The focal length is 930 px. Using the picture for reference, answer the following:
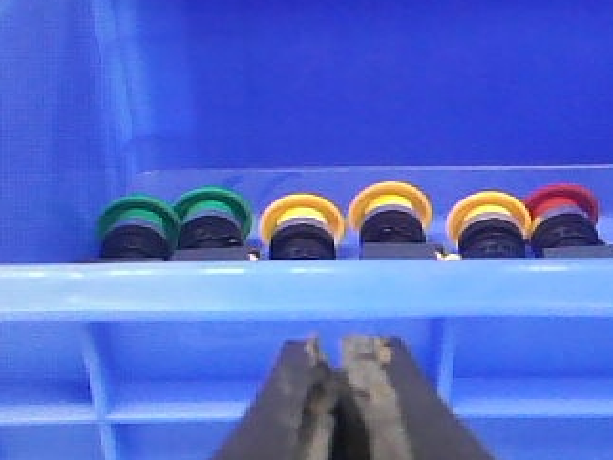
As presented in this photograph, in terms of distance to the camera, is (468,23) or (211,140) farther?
(211,140)

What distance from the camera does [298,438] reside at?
97mm

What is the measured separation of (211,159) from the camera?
505 mm

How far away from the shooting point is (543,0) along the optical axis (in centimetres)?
45.0

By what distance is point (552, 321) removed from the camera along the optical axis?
17.3 centimetres

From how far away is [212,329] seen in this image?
175mm

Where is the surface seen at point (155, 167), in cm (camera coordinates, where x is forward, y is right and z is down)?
(50.4, -8.1, -3.4)

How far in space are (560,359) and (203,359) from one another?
68mm

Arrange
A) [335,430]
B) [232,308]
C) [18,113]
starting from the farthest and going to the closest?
[18,113], [232,308], [335,430]

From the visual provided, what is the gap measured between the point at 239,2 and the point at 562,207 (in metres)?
0.183

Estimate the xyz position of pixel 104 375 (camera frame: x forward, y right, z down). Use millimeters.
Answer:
(180, -38, 27)

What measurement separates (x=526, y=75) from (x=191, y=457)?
33.4cm

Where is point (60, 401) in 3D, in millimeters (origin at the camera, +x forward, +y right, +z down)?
(184, -47, 33)

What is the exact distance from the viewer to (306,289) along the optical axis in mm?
168

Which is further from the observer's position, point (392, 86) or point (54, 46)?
point (392, 86)

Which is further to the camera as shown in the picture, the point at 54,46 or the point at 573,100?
the point at 573,100

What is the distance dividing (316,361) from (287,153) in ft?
1.277

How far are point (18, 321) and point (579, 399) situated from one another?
107 mm

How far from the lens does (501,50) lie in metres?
0.465

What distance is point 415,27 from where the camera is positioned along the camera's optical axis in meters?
0.460

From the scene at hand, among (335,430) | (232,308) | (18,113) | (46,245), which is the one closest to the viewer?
(335,430)

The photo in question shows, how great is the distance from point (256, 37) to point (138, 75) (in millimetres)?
63

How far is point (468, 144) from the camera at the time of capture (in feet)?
1.627
